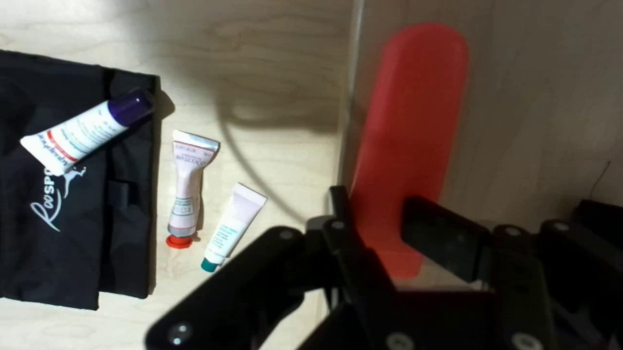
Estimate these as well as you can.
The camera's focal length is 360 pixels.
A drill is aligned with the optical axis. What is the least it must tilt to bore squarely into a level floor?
approx. 20 deg

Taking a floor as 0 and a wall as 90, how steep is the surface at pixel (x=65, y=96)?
approx. 9 deg

